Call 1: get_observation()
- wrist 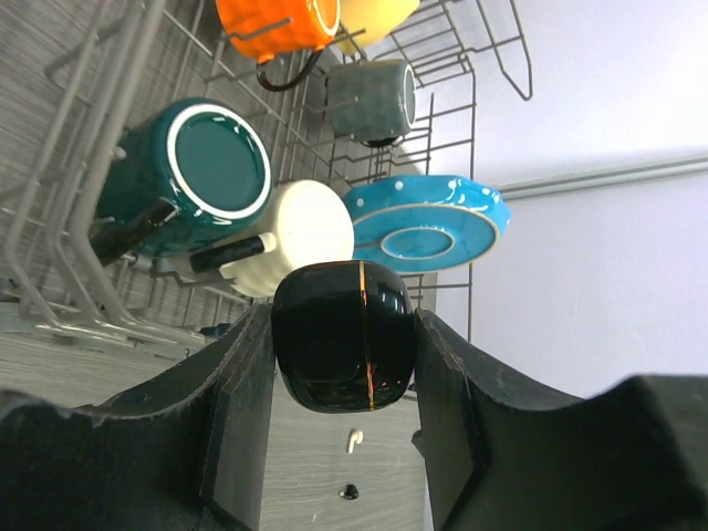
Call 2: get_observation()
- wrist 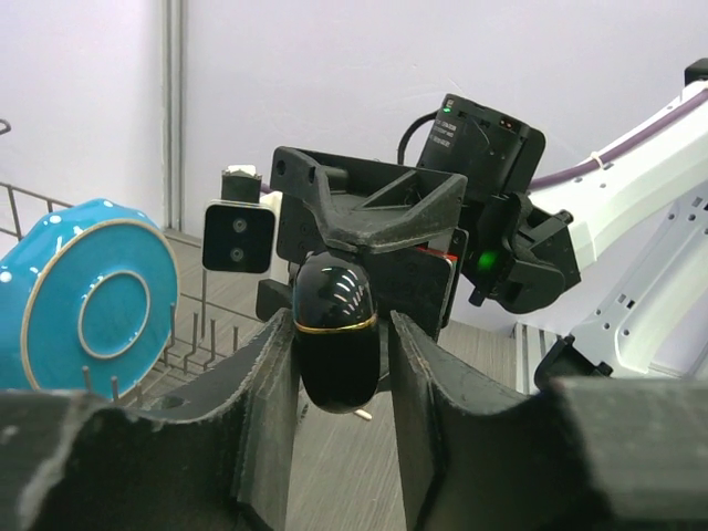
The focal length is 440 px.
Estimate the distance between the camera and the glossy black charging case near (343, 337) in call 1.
about 13.3 cm
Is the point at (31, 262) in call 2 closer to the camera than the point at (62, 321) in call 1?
no
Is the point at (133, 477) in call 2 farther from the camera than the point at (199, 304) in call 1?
no
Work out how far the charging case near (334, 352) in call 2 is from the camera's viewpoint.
about 11.5 cm
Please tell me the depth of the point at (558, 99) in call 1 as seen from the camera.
about 70.1 cm
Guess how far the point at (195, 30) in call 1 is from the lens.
about 37.7 cm
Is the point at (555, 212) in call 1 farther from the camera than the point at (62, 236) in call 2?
yes
